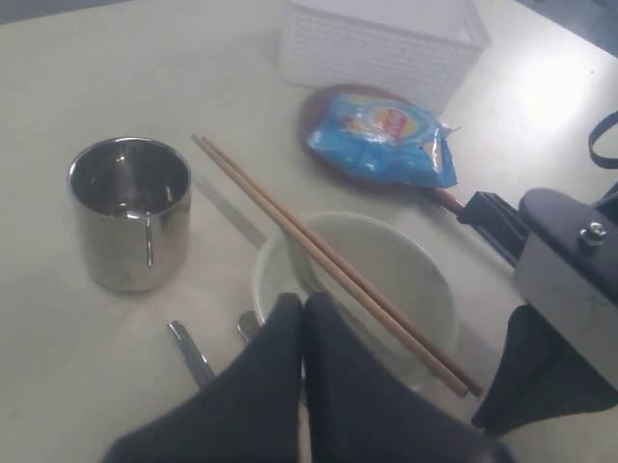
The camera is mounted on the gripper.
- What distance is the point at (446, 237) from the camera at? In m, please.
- approximately 0.443 m
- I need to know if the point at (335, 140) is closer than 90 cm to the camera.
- yes
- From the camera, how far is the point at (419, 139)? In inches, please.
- approximately 16.9 in
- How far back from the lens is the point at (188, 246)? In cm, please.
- approximately 37.7 cm
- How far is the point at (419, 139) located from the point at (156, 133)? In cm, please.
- approximately 24.9 cm
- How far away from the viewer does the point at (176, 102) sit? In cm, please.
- approximately 50.0 cm
